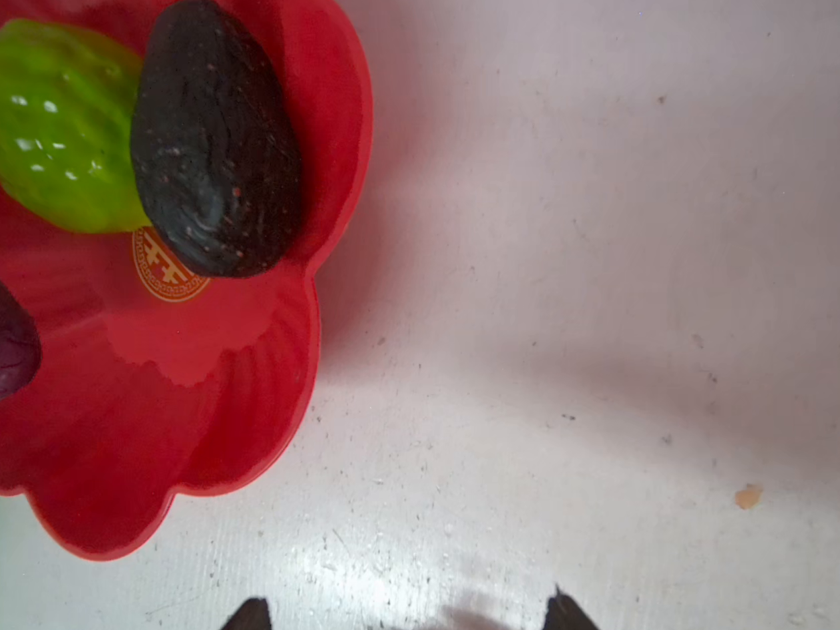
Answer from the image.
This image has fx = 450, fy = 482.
Is the claim 'the bumpy green ball is not on the left side of the photo' correct? Answer: no
When the gripper slides sideways to push the blackish avocado, which side of the gripper trails, right or left, from the camera's view? Answer: right
If some code reports x(the bumpy green ball) > x(the blackish avocado) for this photo, which way across the image, right or left, does its x-axis run? Answer: left
Compared with the right side of the image, does the left side show more or less of the fruit bowl near (164, 402)? Answer: more
